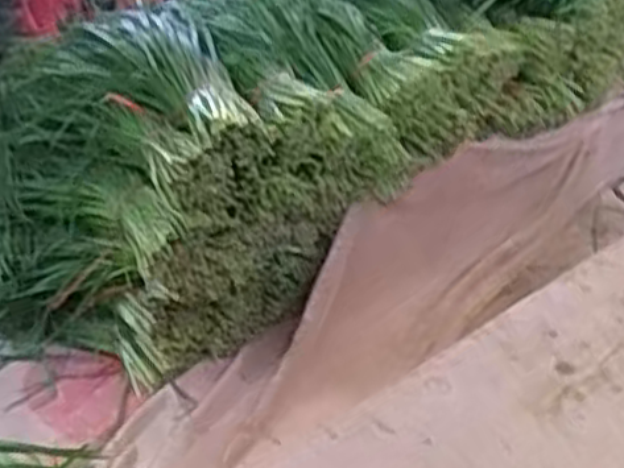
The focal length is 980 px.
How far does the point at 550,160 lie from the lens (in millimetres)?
1636

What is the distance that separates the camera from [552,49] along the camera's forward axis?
5.197 feet

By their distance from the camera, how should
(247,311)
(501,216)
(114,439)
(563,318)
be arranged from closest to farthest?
(563,318) < (114,439) < (247,311) < (501,216)

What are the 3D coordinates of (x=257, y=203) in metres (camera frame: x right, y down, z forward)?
(-0.072, -0.040, 1.311)

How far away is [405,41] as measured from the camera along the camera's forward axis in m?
1.53

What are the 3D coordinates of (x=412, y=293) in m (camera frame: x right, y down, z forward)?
(0.158, 0.094, 1.548)

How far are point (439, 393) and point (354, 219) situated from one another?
0.73 meters

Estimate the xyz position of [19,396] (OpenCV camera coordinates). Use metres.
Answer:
(-0.400, 0.222, 1.330)

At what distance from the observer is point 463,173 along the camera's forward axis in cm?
152.4

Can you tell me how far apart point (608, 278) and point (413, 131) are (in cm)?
60.8

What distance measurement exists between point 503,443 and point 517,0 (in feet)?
3.42

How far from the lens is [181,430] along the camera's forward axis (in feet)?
4.13

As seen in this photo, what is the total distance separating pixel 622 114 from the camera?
1.77 metres

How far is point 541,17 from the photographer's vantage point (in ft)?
5.18

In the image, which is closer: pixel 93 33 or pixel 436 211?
pixel 93 33

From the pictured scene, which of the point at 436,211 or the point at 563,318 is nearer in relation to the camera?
the point at 563,318

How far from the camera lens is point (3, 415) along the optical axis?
4.249ft

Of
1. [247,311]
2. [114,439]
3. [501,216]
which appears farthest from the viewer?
[501,216]

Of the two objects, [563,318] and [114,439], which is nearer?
[563,318]

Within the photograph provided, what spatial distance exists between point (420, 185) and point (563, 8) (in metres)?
0.39

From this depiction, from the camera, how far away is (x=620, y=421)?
2.317 feet

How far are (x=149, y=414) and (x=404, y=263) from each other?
0.47 meters

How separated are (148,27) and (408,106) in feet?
1.33
